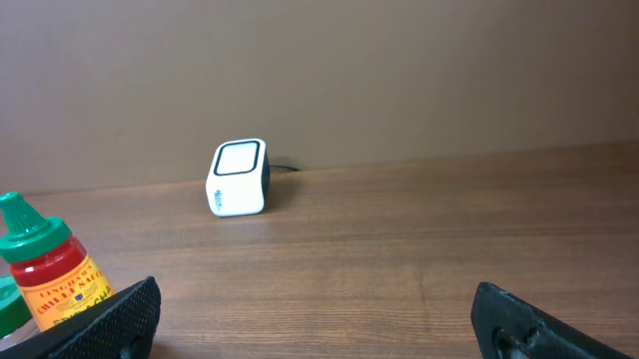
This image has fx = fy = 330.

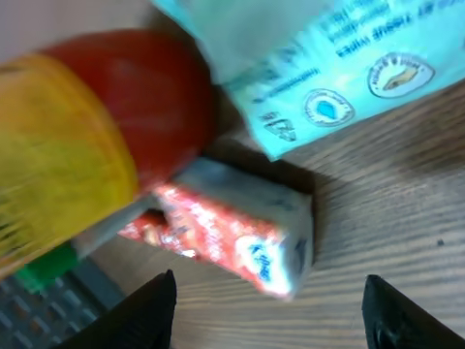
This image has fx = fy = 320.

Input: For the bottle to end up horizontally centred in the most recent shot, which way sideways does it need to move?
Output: right
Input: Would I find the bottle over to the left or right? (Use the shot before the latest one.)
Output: left
